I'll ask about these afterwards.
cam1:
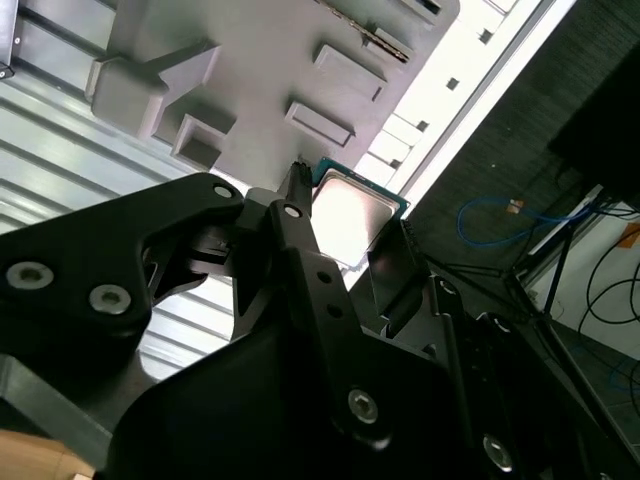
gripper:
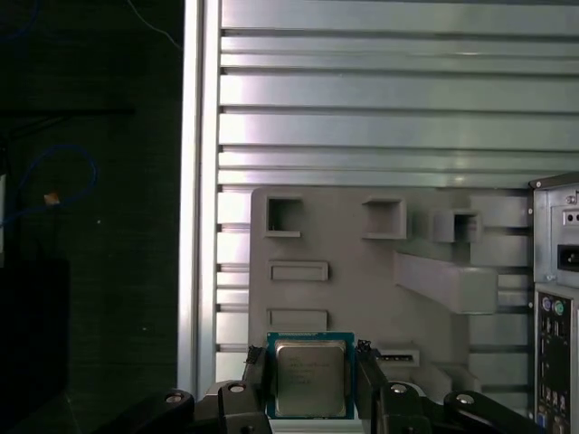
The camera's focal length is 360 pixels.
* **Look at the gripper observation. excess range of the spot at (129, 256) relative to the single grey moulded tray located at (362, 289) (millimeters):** 845
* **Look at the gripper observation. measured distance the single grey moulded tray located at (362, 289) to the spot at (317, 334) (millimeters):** 208
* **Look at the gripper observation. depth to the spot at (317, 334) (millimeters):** 152
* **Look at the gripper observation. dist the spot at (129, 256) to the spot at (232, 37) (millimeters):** 1008
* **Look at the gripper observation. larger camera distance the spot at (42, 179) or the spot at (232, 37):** spot at (42, 179)
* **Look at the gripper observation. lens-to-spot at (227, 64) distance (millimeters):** 363
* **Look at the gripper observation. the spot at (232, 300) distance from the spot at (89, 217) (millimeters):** 1046
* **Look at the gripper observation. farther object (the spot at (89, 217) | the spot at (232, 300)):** spot at (89, 217)
